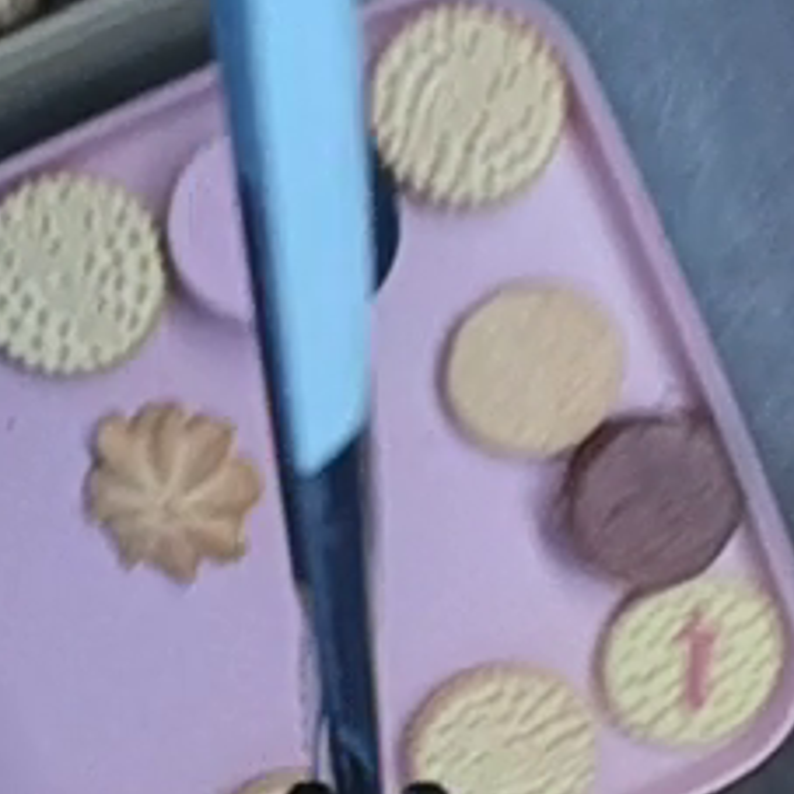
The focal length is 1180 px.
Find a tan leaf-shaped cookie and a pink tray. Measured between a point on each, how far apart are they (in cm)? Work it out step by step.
Tan leaf-shaped cookie: pixel (169, 491), depth ~ 27.7 cm
Pink tray: pixel (99, 701), depth ~ 27.9 cm
Difference across the image ~ 6.0 cm
Depth difference = 27.9 - 27.7 = 0.2 cm
Distance = sqrt(difference across the image**2 + depth difference**2) = sqrt(6.0**2 + 0.2**2) = 6.0 cm
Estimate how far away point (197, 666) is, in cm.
28.0
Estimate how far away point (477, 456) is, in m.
0.284
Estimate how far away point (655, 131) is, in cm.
29.2
